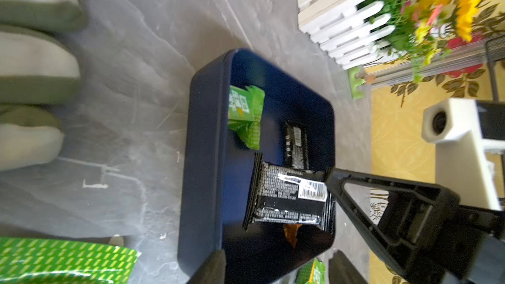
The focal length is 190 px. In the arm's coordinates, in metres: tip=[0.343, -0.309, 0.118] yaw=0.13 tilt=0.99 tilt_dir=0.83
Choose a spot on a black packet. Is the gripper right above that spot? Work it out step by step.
Black packet: at (287, 193)
Going straight down, the gripper lands at: (198, 231)
Offset right in the image ≈ 0.069 m
Offset up in the image ≈ 0.022 m
Image right, in the arm's axes = (cos(yaw), sin(yaw)) = (cos(0.13), sin(0.13)) = (0.992, 0.130)
Image up, in the arm's axes = (-sin(yaw), cos(yaw)) = (-0.130, 0.992)
Move = offset right * image right + offset up * image up = 0.069 * (0.992, 0.130) + 0.022 * (-0.130, 0.992) = (0.066, 0.031) m
New position = tip + move = (0.343, -0.309) + (0.066, 0.031) = (0.409, -0.278) m
Distance to move = sqrt(0.066^2 + 0.031^2) = 0.073 m
Lined up (within 0.02 m)? 0.073 >= 0.02, so no
